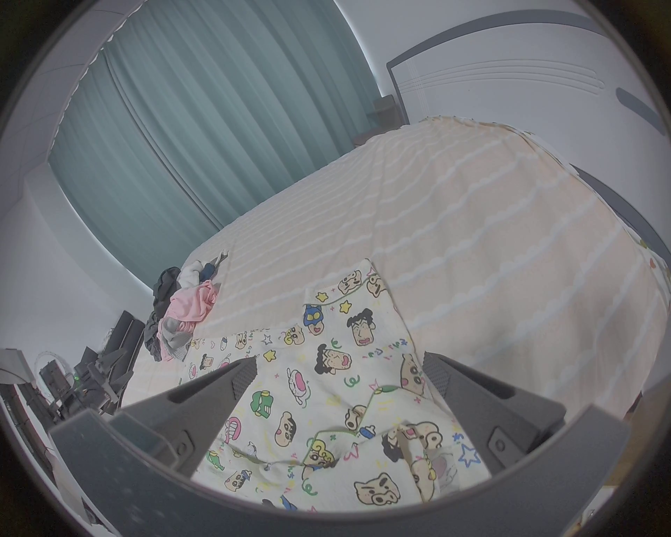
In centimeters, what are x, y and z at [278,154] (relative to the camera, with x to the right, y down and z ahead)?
(-44.2, -88.3, 122.1)

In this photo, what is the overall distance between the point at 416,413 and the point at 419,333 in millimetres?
103

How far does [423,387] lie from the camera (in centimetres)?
17.4

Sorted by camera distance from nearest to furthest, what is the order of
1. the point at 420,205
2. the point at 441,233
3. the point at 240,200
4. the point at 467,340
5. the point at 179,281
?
the point at 467,340 < the point at 441,233 < the point at 420,205 < the point at 179,281 < the point at 240,200

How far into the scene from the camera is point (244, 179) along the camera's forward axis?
4.224ft

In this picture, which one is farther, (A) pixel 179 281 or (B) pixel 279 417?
(A) pixel 179 281

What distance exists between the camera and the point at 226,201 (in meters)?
1.376

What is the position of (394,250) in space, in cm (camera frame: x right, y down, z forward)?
(11.2, -3.4, 33.0)

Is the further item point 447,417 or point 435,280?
point 435,280

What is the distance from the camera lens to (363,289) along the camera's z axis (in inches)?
12.14

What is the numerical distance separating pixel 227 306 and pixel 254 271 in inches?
5.31

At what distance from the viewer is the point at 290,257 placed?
492 millimetres

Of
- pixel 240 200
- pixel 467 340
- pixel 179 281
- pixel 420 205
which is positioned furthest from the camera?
pixel 240 200

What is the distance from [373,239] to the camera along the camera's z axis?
378 mm

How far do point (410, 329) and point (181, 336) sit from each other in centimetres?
64.6

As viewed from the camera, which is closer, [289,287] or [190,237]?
[289,287]

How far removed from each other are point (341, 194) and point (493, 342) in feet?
1.959

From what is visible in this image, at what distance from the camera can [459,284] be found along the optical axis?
22.9 cm

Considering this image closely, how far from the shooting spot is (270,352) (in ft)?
1.010

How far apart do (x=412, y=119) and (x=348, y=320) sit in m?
1.229

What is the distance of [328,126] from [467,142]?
1223 millimetres

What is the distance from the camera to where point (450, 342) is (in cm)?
19.4

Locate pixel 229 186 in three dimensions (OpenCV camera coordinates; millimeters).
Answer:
(-884, -690, 1294)
